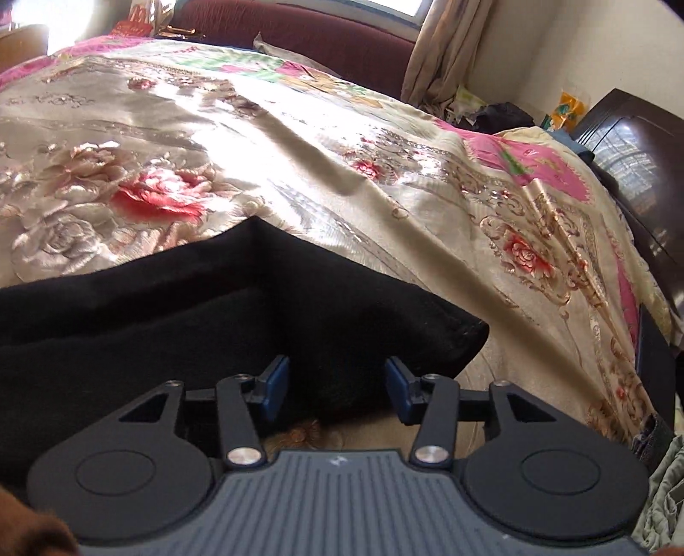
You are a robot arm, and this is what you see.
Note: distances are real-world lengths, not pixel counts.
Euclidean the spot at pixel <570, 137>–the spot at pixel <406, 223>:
113 centimeters
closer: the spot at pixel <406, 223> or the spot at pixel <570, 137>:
The spot at pixel <406, 223>
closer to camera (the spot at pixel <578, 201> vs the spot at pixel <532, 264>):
The spot at pixel <532, 264>
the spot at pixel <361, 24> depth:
142 centimeters
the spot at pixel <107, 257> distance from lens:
17 centimeters
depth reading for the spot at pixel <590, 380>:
26 centimeters
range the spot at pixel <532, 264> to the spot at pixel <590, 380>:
19 centimeters
